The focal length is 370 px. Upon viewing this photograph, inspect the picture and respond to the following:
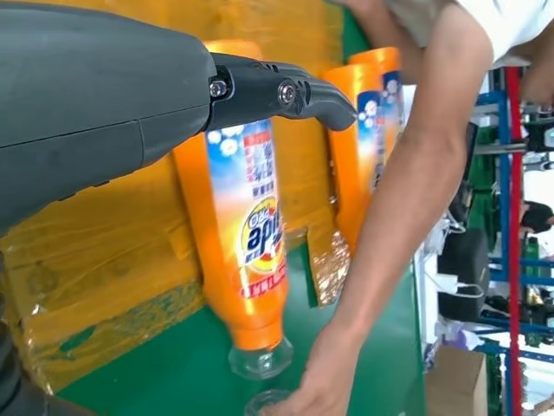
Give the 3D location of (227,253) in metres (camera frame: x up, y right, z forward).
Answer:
(-0.038, -0.043, 0.314)

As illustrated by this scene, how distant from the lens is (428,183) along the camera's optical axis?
16.33 inches

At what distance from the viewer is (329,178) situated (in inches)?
20.81

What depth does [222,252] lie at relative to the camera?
31.4 centimetres

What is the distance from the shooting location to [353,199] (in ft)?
1.668

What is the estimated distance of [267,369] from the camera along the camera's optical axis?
0.359 meters

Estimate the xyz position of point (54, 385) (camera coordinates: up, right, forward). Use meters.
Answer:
(-0.119, -0.149, 0.238)

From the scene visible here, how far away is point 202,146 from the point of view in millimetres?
292

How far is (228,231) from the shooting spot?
1.017ft

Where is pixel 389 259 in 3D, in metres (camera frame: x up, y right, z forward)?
(-0.054, 0.118, 0.403)

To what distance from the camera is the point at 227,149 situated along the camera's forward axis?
29.7cm

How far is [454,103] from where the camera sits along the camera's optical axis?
43.6 cm
